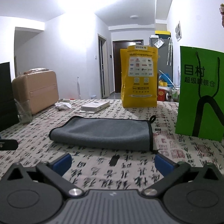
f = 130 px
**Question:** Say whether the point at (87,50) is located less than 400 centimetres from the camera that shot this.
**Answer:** yes

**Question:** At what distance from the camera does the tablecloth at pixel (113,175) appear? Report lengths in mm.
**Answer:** 224 millimetres

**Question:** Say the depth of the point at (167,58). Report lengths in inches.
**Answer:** 106.1 inches

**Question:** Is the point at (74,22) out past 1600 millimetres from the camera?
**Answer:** yes

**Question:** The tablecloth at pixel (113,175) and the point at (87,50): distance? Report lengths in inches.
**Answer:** 121.4 inches

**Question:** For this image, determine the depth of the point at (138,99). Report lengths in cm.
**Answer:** 61.8 centimetres

